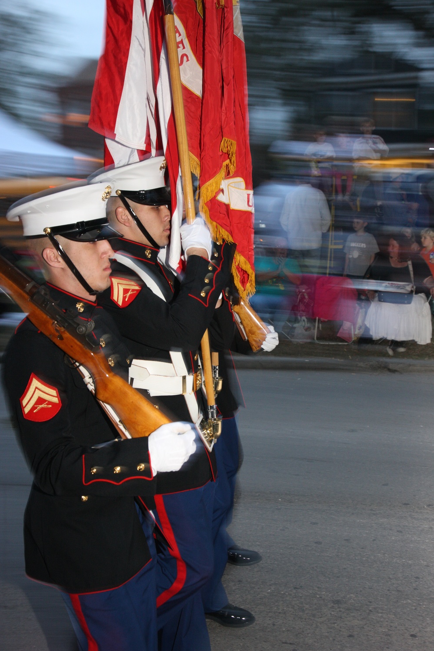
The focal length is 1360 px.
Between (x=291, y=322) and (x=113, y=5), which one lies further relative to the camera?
(x=291, y=322)

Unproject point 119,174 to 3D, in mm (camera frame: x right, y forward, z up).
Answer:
(-337, 4676, 519)

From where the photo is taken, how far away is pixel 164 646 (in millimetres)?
4621

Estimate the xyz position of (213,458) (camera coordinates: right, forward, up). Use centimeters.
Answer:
(-1, 485, -47)

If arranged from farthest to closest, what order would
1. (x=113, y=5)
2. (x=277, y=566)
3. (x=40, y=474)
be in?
(x=277, y=566)
(x=113, y=5)
(x=40, y=474)

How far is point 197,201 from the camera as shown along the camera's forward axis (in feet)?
17.6

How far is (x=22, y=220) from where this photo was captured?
3.71 meters

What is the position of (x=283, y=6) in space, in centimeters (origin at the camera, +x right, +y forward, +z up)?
(79, 1605, 377)

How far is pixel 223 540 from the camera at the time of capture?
5860 millimetres

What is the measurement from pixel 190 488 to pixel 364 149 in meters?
12.2

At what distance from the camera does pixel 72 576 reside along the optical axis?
344 cm

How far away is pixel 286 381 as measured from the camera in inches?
528

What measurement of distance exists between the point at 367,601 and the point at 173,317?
2283 mm

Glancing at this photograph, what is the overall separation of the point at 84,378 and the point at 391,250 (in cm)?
1243

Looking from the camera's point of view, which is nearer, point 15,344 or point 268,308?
point 15,344

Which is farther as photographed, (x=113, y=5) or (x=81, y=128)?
(x=81, y=128)

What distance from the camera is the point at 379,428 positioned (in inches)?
419

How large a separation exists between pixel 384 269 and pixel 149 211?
10.8 meters

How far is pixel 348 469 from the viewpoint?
9.05 meters

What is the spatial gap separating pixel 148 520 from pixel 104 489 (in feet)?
3.84

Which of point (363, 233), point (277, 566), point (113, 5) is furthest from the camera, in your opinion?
point (363, 233)

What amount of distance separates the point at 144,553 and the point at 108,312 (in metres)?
1.02

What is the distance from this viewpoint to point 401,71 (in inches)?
648
